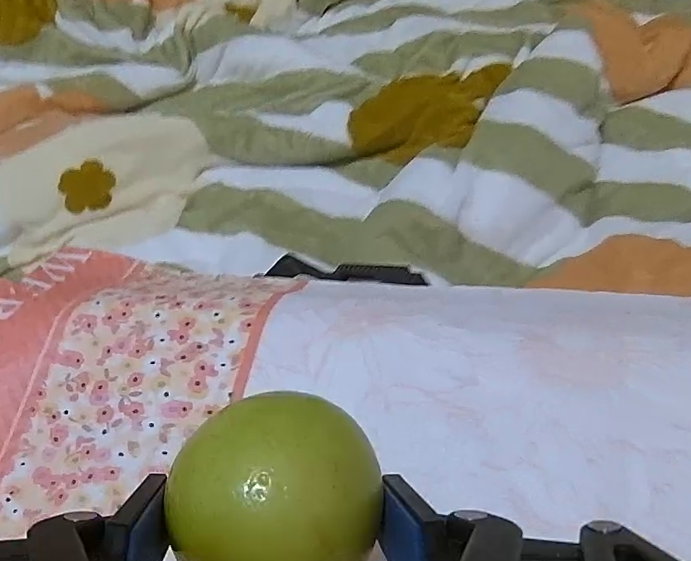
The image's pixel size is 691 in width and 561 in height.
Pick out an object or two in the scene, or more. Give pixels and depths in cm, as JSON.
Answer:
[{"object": "green apple", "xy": [275, 499], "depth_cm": 11.0}]

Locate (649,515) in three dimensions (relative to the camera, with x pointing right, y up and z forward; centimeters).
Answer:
(12.5, -9.0, 21.5)

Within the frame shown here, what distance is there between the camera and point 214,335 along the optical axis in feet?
0.971

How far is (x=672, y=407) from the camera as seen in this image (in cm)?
24.3

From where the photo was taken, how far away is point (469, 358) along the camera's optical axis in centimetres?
27.2

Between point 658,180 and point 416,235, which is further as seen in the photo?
point 658,180

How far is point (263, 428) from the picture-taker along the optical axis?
120 millimetres

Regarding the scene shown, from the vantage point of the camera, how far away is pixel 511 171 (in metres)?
0.548

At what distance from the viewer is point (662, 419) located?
24.0cm

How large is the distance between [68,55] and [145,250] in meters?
0.429

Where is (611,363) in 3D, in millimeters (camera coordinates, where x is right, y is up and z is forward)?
(121, -35, 261)

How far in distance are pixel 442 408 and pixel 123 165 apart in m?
0.538

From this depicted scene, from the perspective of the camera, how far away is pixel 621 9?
0.779m

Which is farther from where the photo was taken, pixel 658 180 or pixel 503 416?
pixel 658 180

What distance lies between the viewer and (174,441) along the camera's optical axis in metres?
0.261

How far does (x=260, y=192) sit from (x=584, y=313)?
1.365ft

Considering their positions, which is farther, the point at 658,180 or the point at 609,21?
the point at 609,21
